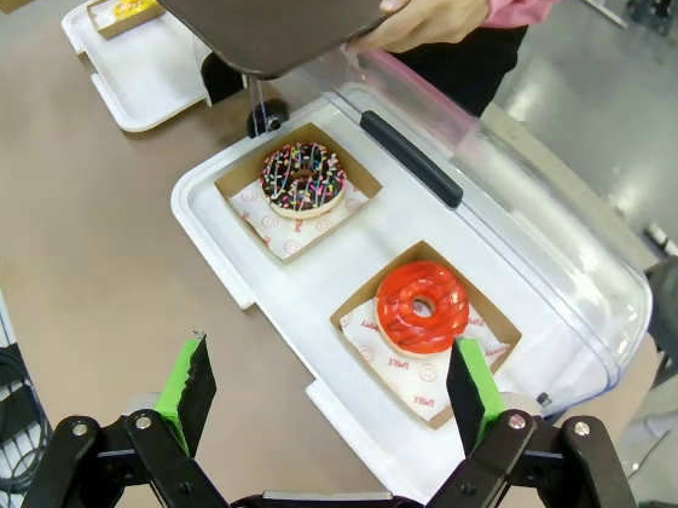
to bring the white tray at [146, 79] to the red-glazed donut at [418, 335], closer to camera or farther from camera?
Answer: Closer.
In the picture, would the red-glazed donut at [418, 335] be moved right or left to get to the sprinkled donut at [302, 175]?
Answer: Left.
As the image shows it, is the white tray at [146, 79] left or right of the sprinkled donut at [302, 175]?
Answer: Left.
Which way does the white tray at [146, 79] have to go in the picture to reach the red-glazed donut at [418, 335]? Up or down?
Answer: Down.
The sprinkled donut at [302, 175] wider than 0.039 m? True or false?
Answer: True.
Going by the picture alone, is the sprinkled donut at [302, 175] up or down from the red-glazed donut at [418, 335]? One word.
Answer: Up.
